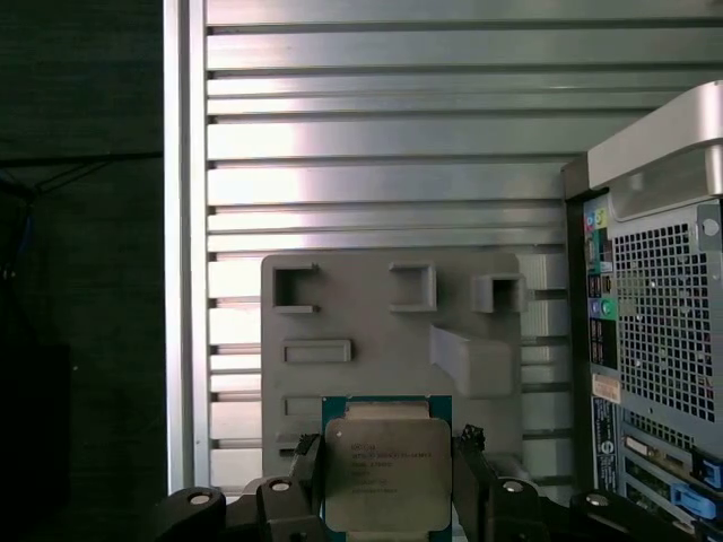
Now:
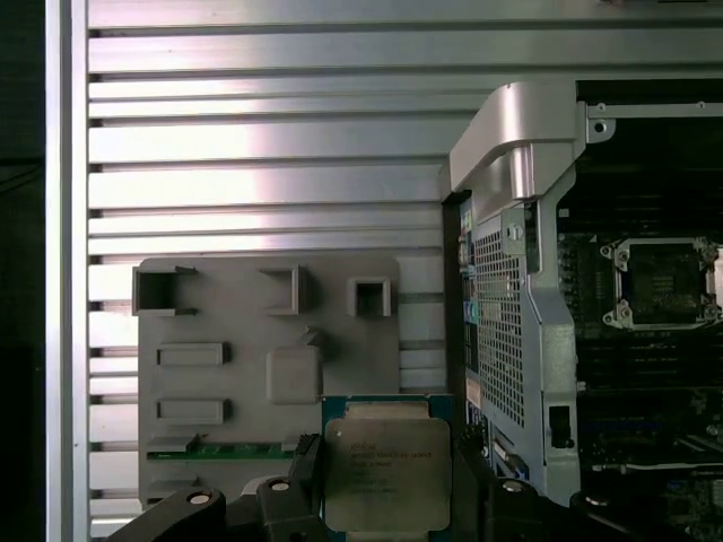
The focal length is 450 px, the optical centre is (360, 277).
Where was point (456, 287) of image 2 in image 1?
[581, 284]
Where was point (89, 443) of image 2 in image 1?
[211, 440]
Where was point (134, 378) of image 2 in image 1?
[257, 376]
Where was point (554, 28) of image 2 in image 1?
[671, 26]
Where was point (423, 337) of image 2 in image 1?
[543, 333]
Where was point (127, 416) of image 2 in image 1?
[249, 413]
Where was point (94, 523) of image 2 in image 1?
hidden
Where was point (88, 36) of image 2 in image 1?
[206, 34]
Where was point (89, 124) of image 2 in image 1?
[207, 121]
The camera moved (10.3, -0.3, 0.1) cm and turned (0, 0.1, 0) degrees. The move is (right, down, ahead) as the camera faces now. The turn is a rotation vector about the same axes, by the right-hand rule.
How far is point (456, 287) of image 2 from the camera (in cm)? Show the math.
Same point in image 1: (581, 284)
Lens distortion: small
Without the rotation = (581, 284) rotated by (0, -0.1, 0) degrees = (580, 284)
Disparity in x = 580 − 456 = 124 px
Pixels from centre = 580 − 360 = 220 px
Depth = (focal length × move right − pixels from centre × move ahead) / disparity = (450 × 10.3 − 220 × 0.1) / 124 = (4635 − 22) / 124 = 4613 / 124 = 37.2 cm
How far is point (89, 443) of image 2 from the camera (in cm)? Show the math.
Same point in image 1: (211, 440)
Lens distortion: small
Without the rotation = (211, 440) rotated by (0, -0.1, 0) degrees = (210, 440)
Disparity in x = 210 − 89 = 121 px
Pixels from centre = 210 − 360 = -150 px
Depth = (focal length × move right − pixels from centre × move ahead) / disparity = (450 × 10.3 − (-150) × 0.1) / 121 = (4635 − (-15)) / 121 = 4650 / 121 = 38.4 cm
